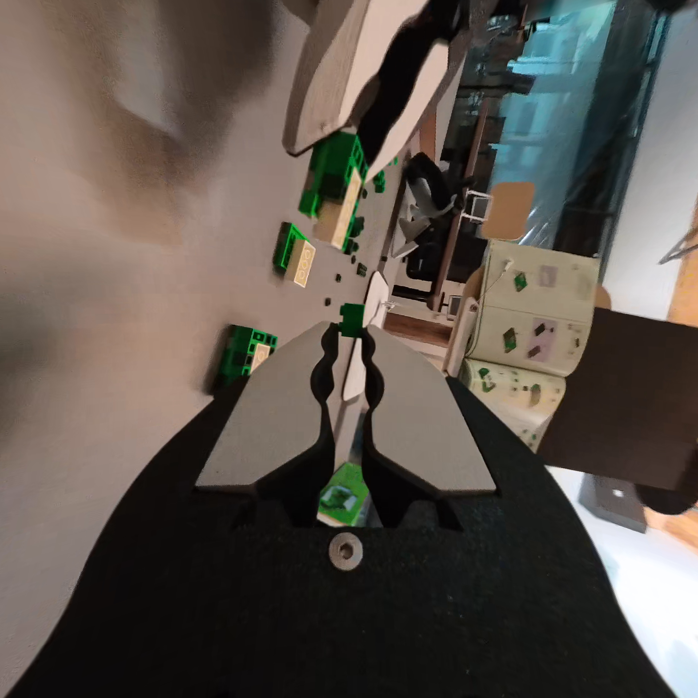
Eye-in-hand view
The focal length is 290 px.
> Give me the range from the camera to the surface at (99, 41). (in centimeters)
Maybe 9.4 centimeters.
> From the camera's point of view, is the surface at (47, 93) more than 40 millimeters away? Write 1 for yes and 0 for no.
1
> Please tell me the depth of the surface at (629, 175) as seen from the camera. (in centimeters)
340.0 centimeters from the camera.
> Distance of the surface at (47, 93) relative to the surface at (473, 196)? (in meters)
approx 2.130 meters
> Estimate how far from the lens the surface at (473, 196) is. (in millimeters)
It's about 1824 millimeters away.
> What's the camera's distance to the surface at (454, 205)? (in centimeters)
It's about 51.3 centimeters away.
